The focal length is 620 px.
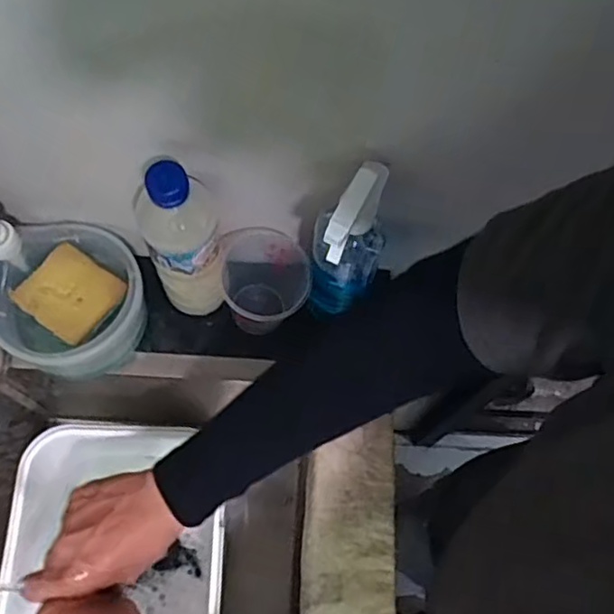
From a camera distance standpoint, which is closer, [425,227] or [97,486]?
[97,486]

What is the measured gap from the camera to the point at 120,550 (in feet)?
1.59

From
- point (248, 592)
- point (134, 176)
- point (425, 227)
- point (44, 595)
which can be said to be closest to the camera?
point (44, 595)

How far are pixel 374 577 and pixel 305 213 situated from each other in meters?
0.34

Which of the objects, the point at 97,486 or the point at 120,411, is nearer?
the point at 97,486

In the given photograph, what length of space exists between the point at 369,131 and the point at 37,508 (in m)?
0.51

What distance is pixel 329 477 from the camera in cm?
60.6

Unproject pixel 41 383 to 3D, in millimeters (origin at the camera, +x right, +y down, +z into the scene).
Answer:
(-294, 84, 688)

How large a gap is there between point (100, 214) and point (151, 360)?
154mm

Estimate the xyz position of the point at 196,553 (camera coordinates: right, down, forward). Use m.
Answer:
(-0.122, 0.271, 0.685)

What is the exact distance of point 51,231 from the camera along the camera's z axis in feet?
1.99

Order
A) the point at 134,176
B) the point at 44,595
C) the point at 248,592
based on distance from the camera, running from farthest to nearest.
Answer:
1. the point at 248,592
2. the point at 134,176
3. the point at 44,595

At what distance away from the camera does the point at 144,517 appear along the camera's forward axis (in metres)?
0.49

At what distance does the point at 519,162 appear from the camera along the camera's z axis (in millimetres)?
485

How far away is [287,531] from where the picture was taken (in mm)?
781

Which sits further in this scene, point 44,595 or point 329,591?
point 329,591

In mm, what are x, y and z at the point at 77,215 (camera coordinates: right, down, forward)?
(-219, -87, 592)

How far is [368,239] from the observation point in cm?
52.9

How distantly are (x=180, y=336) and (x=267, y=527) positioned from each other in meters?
0.28

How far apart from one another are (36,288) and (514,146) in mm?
439

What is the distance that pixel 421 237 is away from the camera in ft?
2.06

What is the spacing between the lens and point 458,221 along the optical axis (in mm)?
581

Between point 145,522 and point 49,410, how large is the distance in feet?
1.09
